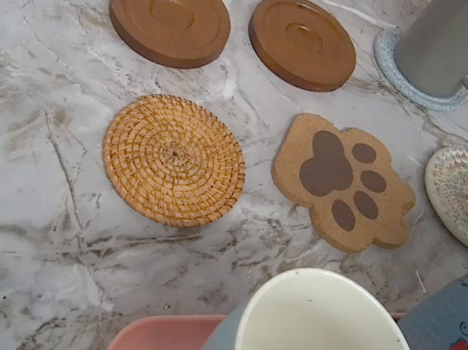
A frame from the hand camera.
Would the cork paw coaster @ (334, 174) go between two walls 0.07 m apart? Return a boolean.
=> false
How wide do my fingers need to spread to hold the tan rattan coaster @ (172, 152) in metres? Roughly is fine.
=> 0.10
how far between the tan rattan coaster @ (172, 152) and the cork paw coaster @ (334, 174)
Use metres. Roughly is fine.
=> 0.14
